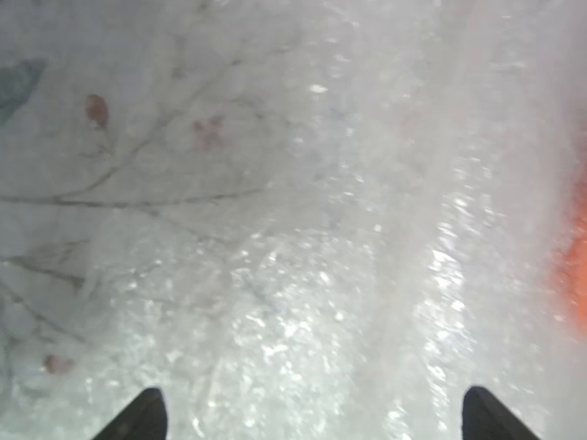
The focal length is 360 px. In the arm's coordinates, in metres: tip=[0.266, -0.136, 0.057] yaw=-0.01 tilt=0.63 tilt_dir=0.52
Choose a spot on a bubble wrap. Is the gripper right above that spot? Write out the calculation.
Bubble wrap: at (331, 215)
Going straight down, the gripper lands at: (251, 321)
Offset right in the picture ~ 0.036 m
Offset up in the picture ~ 0.034 m
Picture right, in the arm's axes = (cos(yaw), sin(yaw)) = (cos(-0.01), sin(-0.01)) = (1.000, -0.010)
Picture up, in the arm's axes = (-sin(yaw), cos(yaw)) = (0.010, 1.000)
Move = offset right * picture right + offset up * picture up = 0.036 * (1.000, -0.010) + 0.034 * (0.010, 1.000) = (0.036, 0.034) m
New position = tip + move = (0.266, -0.136) + (0.036, 0.034) = (0.302, -0.102) m
Distance to move = sqrt(0.036**2 + 0.034**2) = 0.050 m
Lined up (within 0.02 m)? 0.050 >= 0.02, so no
